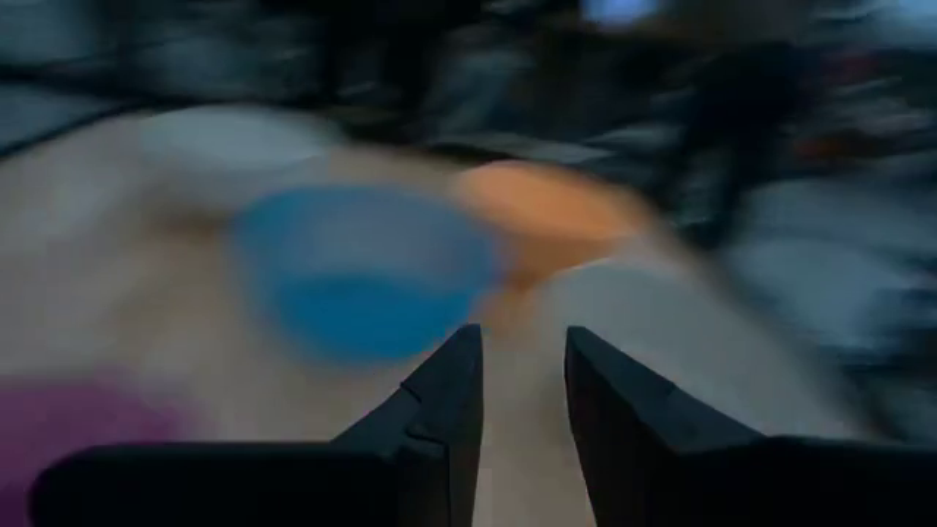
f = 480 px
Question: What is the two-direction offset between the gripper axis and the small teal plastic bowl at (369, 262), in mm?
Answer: 89 left / 74 down

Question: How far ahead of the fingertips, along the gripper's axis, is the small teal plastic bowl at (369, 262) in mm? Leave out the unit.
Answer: 255

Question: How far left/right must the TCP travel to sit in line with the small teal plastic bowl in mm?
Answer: 89 left

